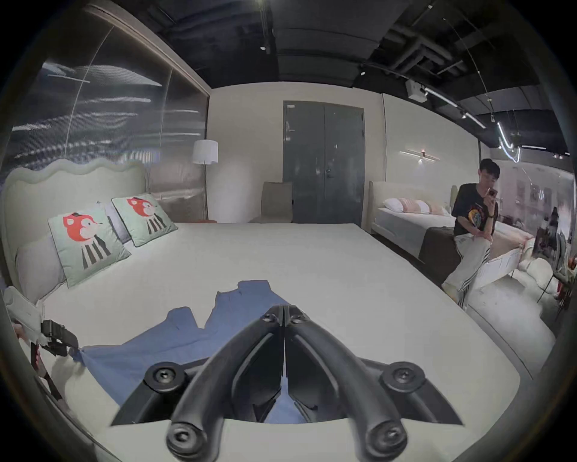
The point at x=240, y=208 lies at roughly 289 cm from the camera.
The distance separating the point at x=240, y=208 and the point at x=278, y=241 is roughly 216 cm.
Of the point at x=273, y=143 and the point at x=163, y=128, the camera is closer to the point at x=163, y=128.
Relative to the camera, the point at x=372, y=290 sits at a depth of 48 cm.
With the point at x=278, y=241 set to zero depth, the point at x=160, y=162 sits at 57 cm.
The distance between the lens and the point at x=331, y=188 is 281 cm.
